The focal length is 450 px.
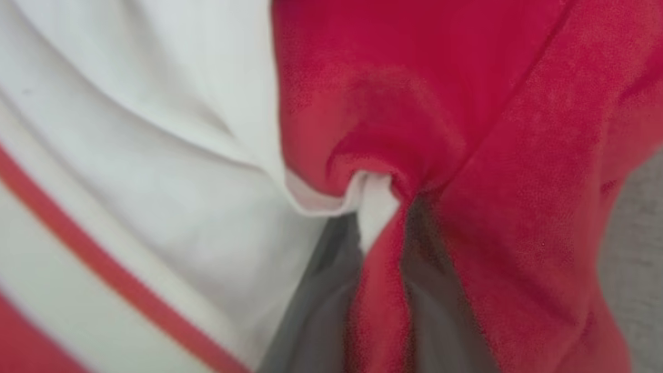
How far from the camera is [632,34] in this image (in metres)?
0.09

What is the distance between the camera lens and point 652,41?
86 mm

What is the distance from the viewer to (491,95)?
0.302ft

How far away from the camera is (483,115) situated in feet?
0.31

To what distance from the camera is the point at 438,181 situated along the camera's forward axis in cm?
9.4

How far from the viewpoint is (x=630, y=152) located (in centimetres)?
8.8

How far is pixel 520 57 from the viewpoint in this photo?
90 mm

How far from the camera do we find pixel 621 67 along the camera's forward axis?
0.290 feet
